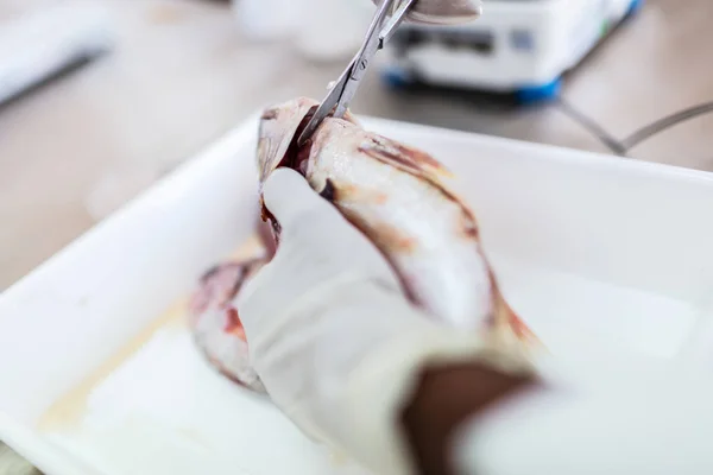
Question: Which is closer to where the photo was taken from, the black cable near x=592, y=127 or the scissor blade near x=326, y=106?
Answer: The scissor blade.

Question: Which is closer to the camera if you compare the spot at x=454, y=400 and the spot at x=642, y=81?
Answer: The spot at x=454, y=400 is in front.

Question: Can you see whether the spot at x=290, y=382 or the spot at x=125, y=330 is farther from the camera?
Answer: The spot at x=125, y=330 lies farther out.

